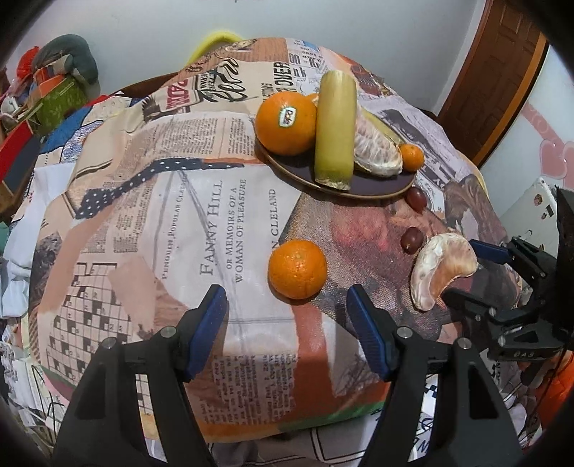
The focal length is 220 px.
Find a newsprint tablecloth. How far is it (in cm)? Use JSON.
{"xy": [161, 223], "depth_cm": 14.8}
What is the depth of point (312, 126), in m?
0.180
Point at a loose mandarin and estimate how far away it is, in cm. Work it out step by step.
Pixel: (297, 269)
Endpoints: (295, 301), (300, 239)
Apparent size = sqrt((300 - 295)**2 + (301 - 239)**2) = 62 px
Physical size ~ 3.7 cm
Distance = focal length * physical size / apparent size = 220 * 3.7 / 62 = 13.1 cm
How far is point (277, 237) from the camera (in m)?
0.162
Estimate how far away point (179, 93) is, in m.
0.281
